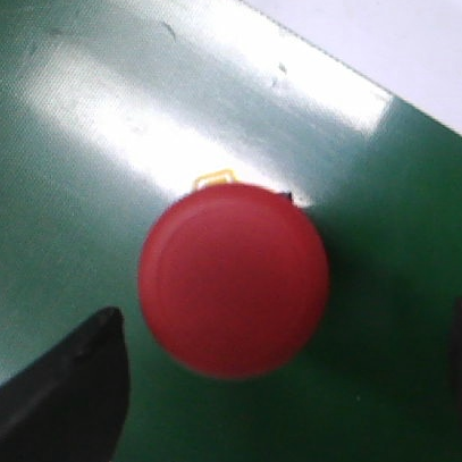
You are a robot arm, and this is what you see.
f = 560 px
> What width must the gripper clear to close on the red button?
approx. 1.5 inches
